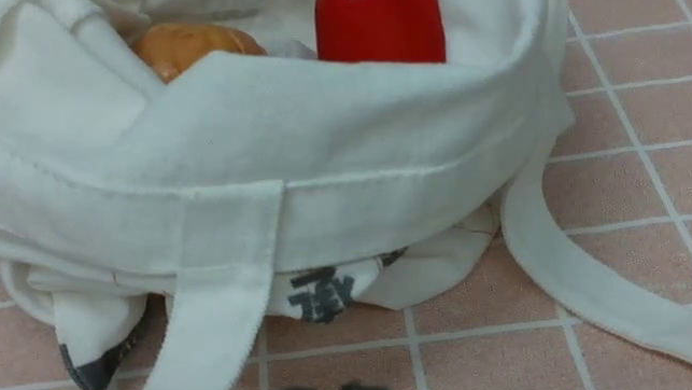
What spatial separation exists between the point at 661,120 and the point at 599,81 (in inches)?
1.21

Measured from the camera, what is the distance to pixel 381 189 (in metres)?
0.231

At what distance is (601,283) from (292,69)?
0.481ft

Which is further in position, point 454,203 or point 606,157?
point 606,157

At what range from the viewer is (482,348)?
0.299 metres

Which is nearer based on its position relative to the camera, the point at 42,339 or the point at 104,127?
the point at 104,127

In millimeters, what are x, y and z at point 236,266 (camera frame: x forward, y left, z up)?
(229, 26, -17)

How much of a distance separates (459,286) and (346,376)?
0.051 m

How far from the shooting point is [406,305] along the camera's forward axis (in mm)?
314

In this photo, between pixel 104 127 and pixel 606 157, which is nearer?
pixel 104 127

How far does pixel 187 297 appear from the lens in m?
0.232

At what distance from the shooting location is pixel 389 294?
311mm

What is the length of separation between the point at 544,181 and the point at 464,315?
0.227 feet

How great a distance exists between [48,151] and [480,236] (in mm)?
157

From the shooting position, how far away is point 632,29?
0.422 m

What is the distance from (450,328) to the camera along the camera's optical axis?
0.305 meters

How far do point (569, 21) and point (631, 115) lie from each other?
72 millimetres

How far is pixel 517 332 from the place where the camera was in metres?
0.303

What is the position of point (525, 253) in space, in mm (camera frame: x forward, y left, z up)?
(320, -59, -19)

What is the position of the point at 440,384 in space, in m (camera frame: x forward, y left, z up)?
(0.290, -0.028, -0.056)

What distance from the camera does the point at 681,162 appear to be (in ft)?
1.172
